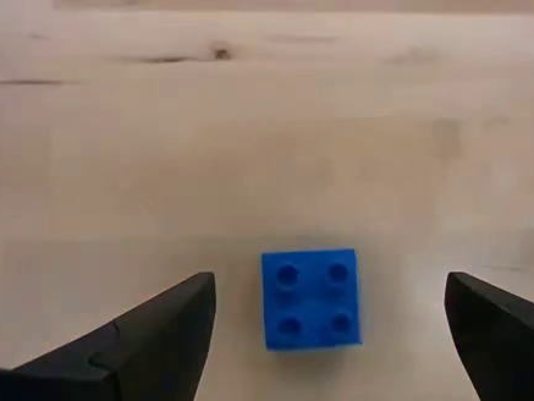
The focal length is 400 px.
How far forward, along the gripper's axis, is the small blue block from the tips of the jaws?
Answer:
14 mm
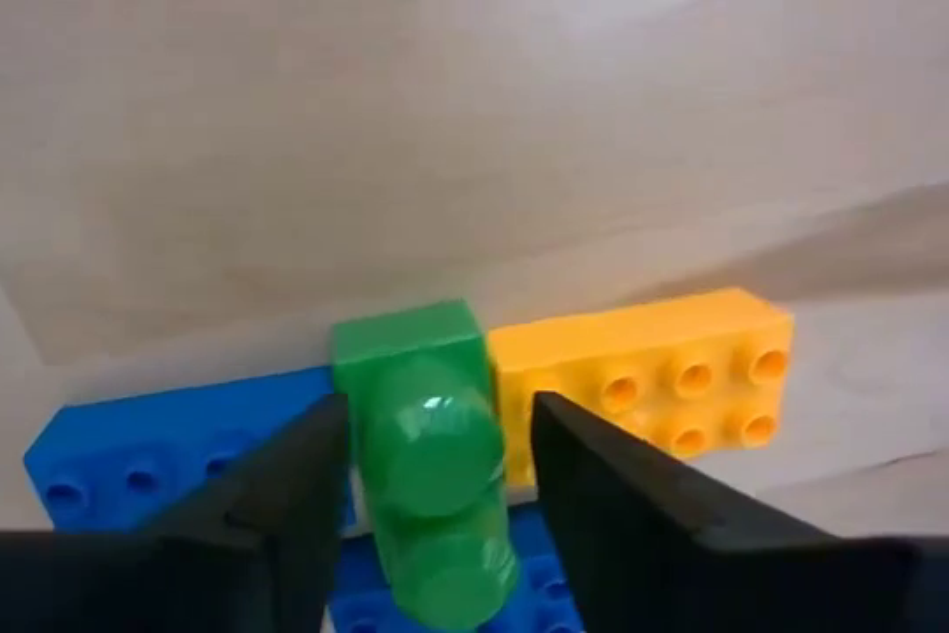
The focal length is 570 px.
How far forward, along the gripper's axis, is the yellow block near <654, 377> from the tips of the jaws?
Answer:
9 mm
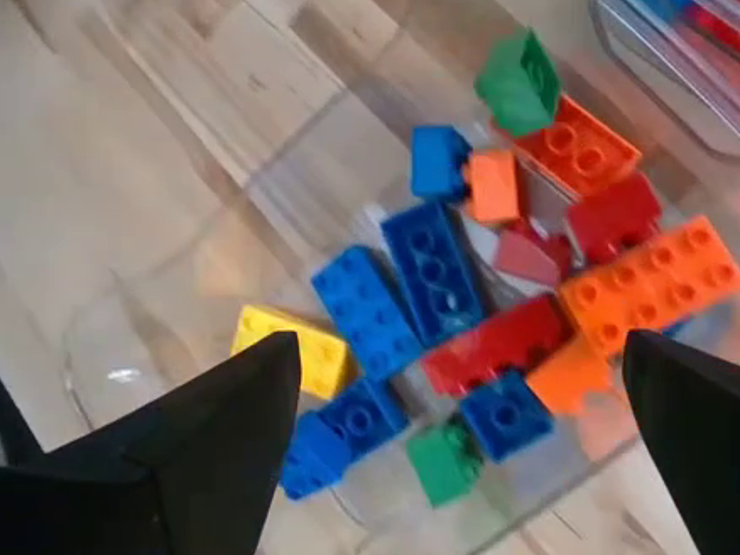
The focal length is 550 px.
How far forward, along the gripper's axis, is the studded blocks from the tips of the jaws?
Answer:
140 mm
